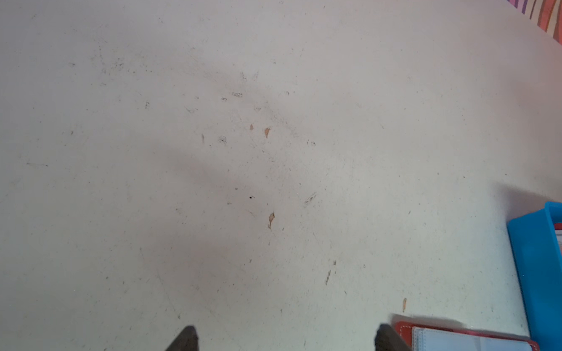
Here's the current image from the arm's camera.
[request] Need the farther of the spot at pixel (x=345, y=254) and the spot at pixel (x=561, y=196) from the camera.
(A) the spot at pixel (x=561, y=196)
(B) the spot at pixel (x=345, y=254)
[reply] A
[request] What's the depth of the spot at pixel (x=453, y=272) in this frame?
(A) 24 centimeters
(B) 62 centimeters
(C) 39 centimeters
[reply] A
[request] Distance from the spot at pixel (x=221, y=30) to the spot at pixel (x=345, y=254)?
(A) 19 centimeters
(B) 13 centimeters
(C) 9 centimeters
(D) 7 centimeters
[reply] A
